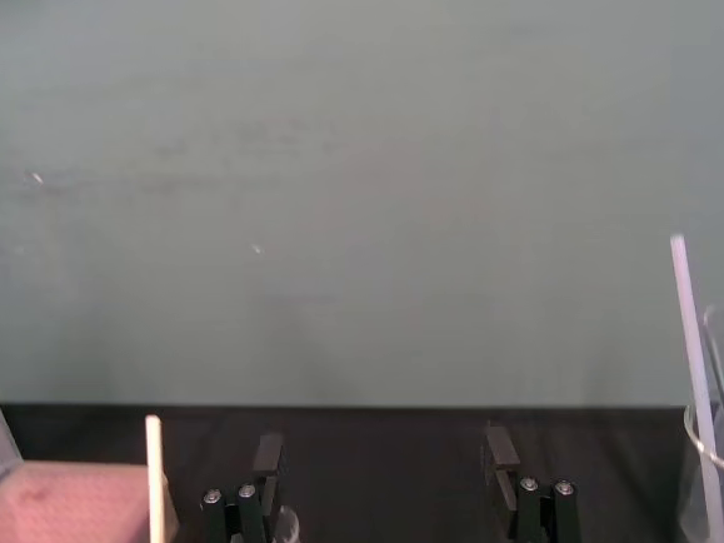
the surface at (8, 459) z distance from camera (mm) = 414
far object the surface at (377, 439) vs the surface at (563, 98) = surface at (563, 98)
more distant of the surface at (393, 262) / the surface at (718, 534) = surface at (393, 262)
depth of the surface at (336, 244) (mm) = 697
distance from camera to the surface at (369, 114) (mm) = 620
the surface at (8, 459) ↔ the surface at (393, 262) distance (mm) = 480
